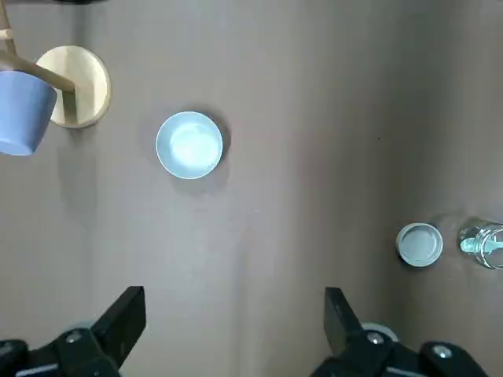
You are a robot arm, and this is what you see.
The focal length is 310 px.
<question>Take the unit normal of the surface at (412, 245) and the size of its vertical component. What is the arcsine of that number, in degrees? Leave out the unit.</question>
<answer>88</answer>
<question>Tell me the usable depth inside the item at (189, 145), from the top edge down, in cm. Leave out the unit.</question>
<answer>2.2</answer>
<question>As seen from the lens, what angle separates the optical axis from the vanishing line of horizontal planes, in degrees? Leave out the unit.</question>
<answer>86</answer>
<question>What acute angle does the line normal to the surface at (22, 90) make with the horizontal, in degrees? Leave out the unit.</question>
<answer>47</answer>
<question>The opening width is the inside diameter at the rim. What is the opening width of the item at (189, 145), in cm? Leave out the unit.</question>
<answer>11.3</answer>
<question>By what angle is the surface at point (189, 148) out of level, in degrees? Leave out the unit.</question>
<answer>2</answer>
